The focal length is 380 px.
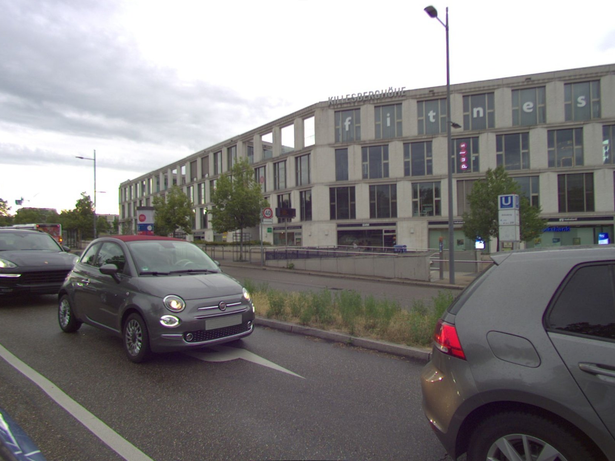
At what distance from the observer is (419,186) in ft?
125

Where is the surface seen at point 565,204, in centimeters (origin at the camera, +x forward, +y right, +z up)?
(3423, 2298, 228)

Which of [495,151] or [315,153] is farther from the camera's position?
[315,153]

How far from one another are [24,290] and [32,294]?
0.15 metres

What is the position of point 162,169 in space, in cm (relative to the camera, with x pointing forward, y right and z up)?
(7453, -2820, 1165)

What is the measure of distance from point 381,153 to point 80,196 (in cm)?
3511

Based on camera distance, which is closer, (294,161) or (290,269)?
(290,269)

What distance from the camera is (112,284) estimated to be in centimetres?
485

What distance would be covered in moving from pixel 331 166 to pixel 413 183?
8.58 m

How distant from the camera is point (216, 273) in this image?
5426 mm

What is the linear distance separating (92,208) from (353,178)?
3057 centimetres

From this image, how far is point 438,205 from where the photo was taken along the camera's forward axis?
43159mm

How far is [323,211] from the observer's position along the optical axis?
4051 cm

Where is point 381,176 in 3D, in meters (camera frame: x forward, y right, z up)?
(39.01, 7.59, 5.30)

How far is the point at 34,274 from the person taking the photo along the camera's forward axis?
26.6 feet

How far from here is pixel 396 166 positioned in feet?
126

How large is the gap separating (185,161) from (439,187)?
45234 mm

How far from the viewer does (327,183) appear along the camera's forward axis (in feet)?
132

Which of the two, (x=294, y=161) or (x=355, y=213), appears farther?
(x=294, y=161)

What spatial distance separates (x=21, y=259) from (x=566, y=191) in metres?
39.3

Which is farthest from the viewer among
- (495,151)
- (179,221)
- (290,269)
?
(495,151)

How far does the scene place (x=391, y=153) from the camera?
3854 centimetres

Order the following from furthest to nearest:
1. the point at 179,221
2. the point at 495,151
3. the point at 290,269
the point at 495,151
the point at 179,221
the point at 290,269
